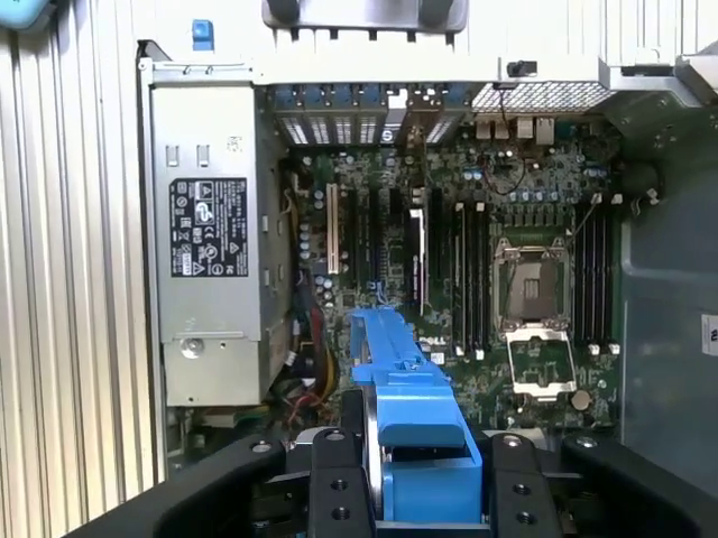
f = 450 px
- the spot at (698, 91) z-depth: 298mm
- the spot at (229, 238) range from camera: 290mm
- est. distance the spot at (229, 238) to the spot at (485, 79): 194mm
- d(the spot at (535, 328), the spot at (66, 324)): 487mm
- sensor-to-spot at (66, 324) distance: 466mm
- the spot at (535, 328) camera depth: 444mm
